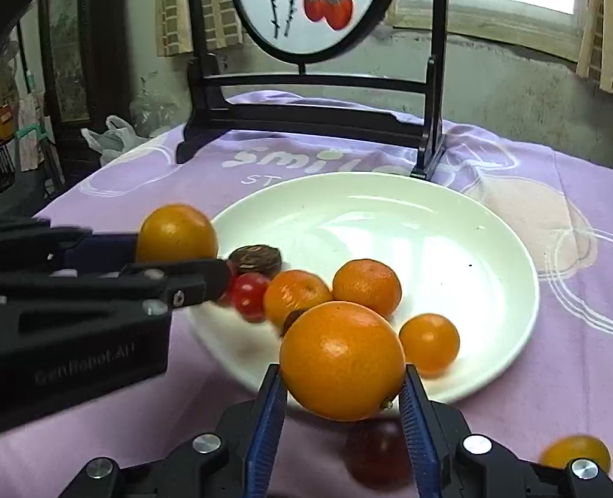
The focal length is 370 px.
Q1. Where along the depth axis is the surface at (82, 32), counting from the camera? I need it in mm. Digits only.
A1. 1100

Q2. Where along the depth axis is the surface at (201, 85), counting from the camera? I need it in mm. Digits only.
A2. 506

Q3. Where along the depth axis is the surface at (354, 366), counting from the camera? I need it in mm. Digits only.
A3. 98

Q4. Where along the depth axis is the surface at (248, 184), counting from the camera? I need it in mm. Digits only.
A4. 406

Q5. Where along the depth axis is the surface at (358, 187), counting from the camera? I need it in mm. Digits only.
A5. 355

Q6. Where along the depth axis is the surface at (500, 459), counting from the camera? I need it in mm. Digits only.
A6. 59

